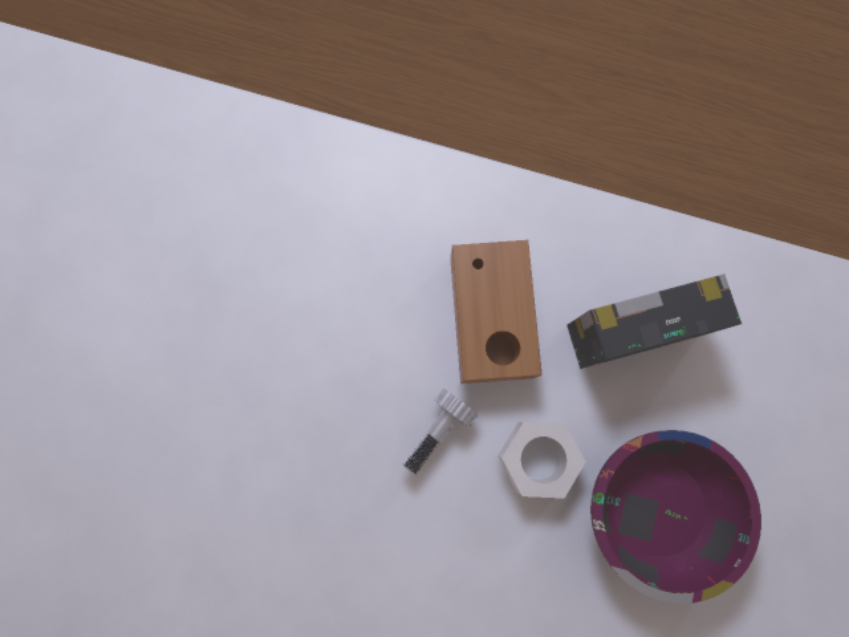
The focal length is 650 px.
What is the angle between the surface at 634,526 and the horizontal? 0°
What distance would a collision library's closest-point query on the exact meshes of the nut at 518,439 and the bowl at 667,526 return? 8 mm
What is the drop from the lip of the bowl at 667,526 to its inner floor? 26 mm
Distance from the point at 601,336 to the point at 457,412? 84 mm
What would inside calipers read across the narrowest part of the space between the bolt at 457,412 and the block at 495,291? 9 mm
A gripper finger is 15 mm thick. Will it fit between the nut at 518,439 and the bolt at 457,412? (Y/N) Y
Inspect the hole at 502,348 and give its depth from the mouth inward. 22 mm
